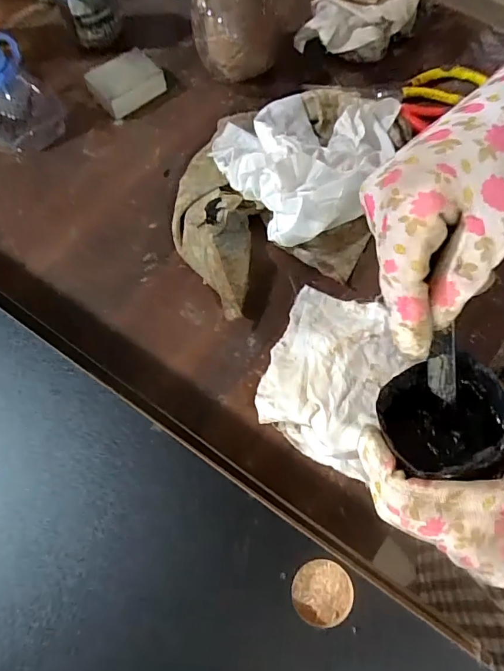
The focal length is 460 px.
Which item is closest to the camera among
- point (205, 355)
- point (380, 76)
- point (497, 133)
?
point (497, 133)

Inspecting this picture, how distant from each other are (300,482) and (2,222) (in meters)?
0.377

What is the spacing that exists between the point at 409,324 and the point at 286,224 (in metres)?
0.230

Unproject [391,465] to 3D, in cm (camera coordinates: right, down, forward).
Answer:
(6.8, 6.3, 22.0)

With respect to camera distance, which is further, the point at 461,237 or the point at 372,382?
the point at 372,382

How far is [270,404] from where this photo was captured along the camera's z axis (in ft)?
1.184

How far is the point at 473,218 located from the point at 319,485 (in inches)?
9.39

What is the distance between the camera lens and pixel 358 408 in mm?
347

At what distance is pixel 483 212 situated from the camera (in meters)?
0.203

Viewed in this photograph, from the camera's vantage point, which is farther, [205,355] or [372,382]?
[205,355]

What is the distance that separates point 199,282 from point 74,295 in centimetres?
11.4

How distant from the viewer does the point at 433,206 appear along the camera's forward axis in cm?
20.0

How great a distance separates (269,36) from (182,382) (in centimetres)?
38.6

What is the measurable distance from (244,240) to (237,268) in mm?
29

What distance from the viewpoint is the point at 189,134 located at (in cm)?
51.3

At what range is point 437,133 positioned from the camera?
0.210 meters

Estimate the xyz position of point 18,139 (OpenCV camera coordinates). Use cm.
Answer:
(-23.4, -19.6, 49.1)

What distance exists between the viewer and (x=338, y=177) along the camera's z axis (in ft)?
1.373

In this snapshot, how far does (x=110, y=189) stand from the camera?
0.485 metres

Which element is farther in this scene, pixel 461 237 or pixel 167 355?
pixel 167 355

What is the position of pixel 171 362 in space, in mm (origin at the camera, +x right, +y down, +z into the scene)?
(-69, 24, 407)

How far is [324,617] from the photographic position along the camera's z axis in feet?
0.854

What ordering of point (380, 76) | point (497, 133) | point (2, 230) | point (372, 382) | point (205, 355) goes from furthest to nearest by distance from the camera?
point (380, 76) > point (2, 230) > point (205, 355) > point (372, 382) > point (497, 133)
